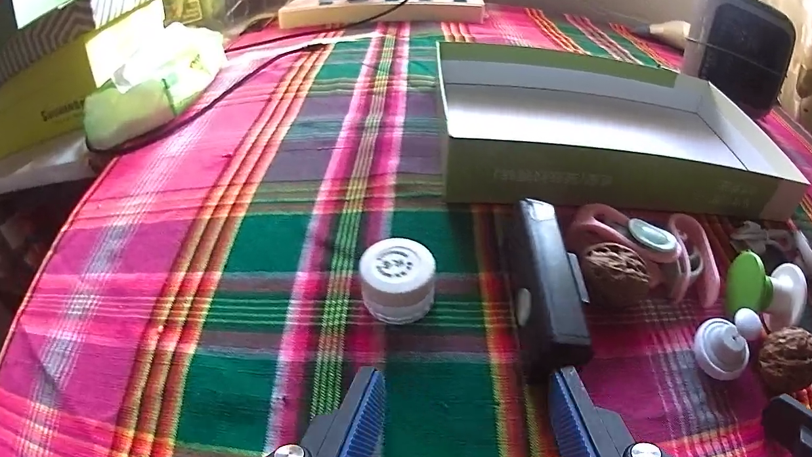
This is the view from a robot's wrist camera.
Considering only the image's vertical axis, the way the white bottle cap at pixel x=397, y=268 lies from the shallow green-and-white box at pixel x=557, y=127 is down.
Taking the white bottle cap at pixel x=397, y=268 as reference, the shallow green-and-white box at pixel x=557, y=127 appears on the right side in the photo.
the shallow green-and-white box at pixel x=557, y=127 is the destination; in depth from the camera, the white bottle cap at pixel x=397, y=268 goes farther
